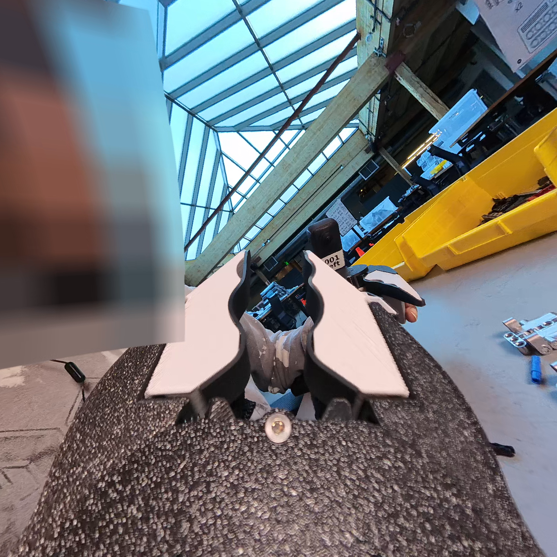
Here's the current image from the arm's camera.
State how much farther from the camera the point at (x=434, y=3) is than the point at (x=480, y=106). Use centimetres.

Approx. 102.1 cm

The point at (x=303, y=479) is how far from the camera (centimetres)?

Approx. 4.4 cm

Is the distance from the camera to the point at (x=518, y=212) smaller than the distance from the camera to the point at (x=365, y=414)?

No

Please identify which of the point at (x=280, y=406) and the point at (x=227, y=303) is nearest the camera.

The point at (x=227, y=303)

